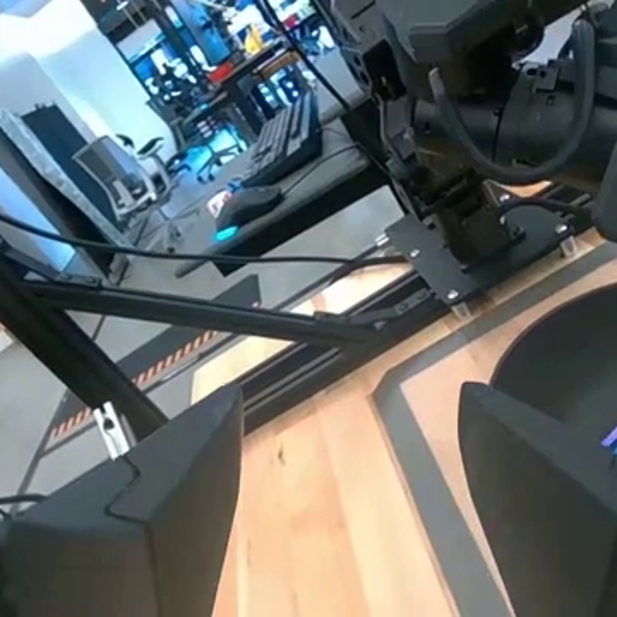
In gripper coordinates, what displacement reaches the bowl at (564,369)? 0.141 m right, then 0.088 m down, then 0.193 m forward
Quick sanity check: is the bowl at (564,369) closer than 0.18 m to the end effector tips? no
